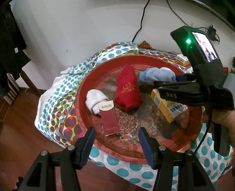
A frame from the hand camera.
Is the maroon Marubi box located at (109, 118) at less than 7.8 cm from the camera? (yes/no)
no
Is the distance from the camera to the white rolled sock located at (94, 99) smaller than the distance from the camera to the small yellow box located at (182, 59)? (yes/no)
yes
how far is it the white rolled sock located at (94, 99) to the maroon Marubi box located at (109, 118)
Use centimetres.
6.2 cm
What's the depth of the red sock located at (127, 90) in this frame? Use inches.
7.8 in
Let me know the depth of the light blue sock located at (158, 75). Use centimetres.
19.7 cm
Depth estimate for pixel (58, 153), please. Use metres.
0.064 m
